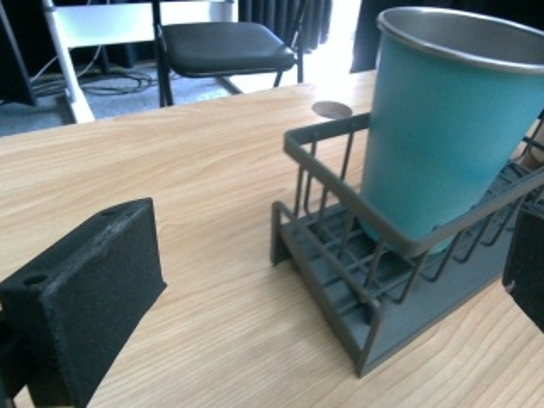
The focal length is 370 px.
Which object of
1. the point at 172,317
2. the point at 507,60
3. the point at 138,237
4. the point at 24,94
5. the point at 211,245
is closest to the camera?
the point at 138,237

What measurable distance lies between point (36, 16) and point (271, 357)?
6.405ft

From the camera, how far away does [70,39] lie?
1.510 meters

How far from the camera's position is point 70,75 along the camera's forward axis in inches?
62.57

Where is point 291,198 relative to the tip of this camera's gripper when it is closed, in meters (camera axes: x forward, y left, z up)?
(0.202, 0.000, 0.013)

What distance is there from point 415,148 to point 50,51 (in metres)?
2.004

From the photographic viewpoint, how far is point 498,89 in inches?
5.15

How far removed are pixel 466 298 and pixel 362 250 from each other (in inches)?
3.01

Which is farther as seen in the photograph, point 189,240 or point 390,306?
point 189,240

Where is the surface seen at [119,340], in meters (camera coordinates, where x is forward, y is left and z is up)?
(0.075, 0.030, -0.027)

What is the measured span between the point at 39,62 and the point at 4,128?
399 millimetres

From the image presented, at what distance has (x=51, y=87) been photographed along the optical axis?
1.764 meters

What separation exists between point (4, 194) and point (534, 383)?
1.272 feet

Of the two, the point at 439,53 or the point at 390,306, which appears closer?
the point at 439,53

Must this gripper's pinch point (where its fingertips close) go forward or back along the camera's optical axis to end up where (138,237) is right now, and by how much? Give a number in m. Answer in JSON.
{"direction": "back", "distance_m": 0.032}

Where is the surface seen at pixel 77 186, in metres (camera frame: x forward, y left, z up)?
(0.315, 0.159, 0.015)

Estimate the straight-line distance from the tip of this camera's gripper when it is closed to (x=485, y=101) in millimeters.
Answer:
82

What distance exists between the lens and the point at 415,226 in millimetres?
188

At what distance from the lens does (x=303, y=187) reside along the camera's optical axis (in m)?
0.328

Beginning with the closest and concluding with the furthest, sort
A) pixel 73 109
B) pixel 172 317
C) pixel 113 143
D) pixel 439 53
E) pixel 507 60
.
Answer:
pixel 439 53 < pixel 507 60 < pixel 172 317 < pixel 113 143 < pixel 73 109

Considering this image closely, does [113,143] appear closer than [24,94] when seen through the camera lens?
Yes

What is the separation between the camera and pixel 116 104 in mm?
1709

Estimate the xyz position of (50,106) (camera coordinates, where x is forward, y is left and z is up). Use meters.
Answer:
(1.697, 0.978, 0.433)

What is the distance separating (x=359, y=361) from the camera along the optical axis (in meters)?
0.194

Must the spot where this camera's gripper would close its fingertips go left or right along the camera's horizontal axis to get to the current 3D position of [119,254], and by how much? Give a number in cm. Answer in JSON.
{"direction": "left", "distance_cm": 4.7}

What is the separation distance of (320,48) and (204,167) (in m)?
2.242

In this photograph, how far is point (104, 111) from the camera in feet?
5.431
